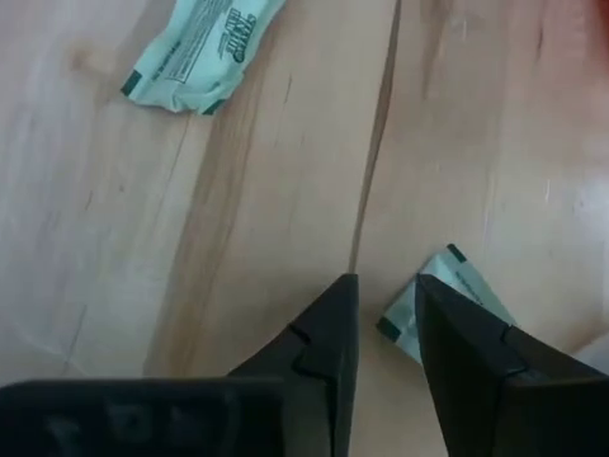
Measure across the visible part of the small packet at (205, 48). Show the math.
True size ≈ 2.2 cm
Opposite edges: (167, 27), (243, 70)
Apparent size = sqrt((243 - 167)^2 + (70 - 27)^2) = 87 px
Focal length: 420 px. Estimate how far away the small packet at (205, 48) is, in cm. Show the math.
Distance = focal length * true size / apparent size = 420 * 2.2 / 87 = 10.6 cm
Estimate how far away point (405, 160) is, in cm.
12.4
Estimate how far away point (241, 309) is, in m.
0.102
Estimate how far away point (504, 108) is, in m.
0.139
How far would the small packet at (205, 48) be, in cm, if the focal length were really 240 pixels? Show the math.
Distance = focal length * true size / apparent size = 240 * 2.2 / 87 = 6.1 cm
